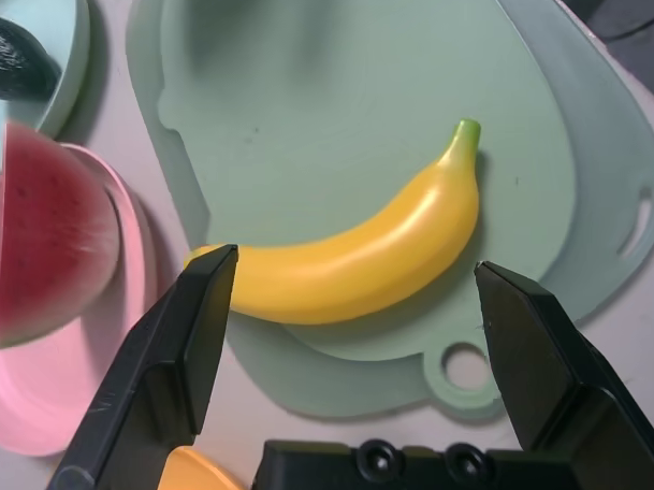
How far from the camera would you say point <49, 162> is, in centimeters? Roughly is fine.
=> 26cm
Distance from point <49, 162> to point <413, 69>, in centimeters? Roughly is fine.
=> 22cm
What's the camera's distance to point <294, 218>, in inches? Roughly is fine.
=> 9in
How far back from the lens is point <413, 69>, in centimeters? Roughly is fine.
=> 21cm
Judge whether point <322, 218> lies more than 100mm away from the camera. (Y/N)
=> Y
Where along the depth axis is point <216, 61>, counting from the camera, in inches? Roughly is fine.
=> 10in
